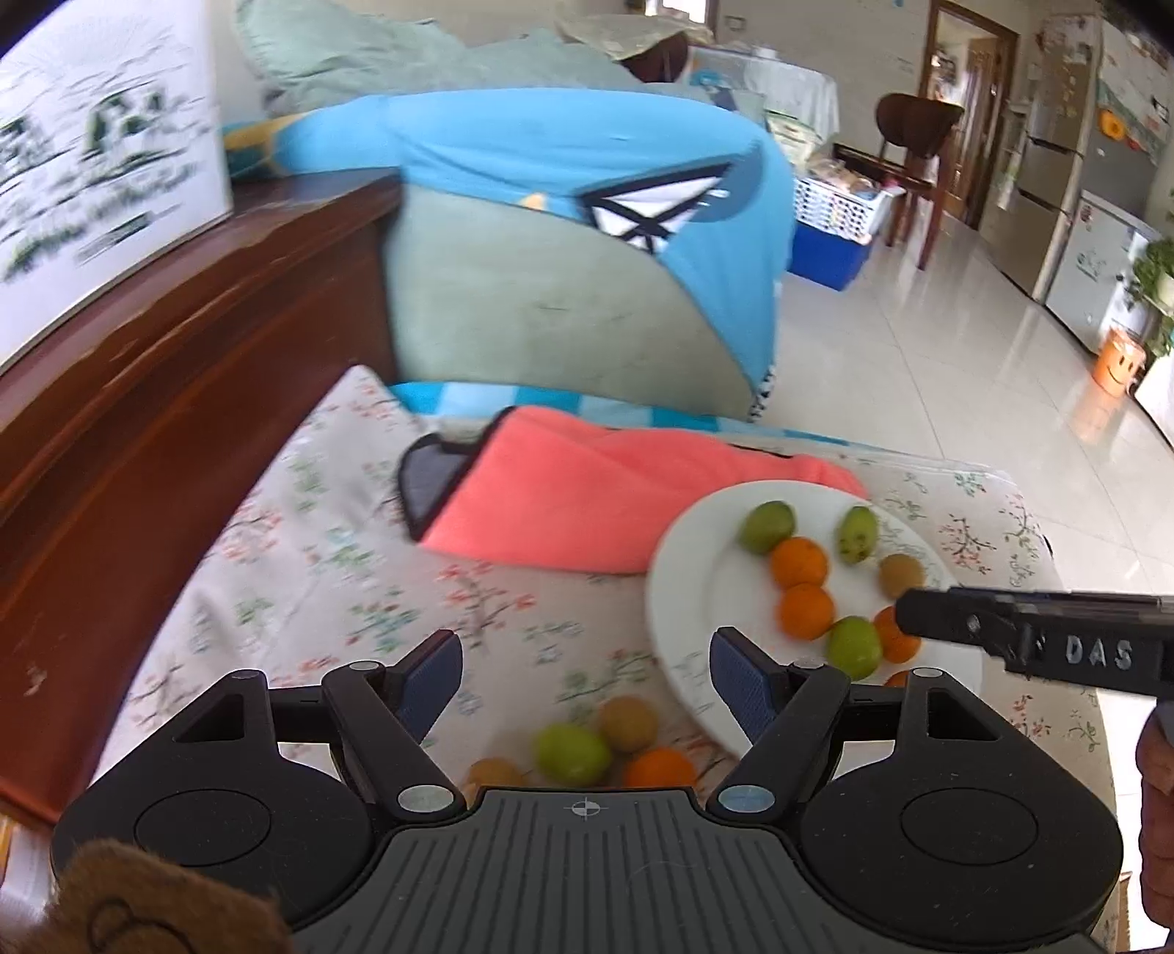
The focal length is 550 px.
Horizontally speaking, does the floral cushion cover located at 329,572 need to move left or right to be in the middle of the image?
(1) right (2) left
1
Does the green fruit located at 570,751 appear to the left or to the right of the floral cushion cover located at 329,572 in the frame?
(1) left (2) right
2
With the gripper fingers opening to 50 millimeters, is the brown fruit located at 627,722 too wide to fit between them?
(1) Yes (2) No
2
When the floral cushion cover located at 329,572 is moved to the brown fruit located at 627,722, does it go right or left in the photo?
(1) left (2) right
2
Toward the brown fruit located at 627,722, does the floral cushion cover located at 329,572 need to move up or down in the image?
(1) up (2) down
2
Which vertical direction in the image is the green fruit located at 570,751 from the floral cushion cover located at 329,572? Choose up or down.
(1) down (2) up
1
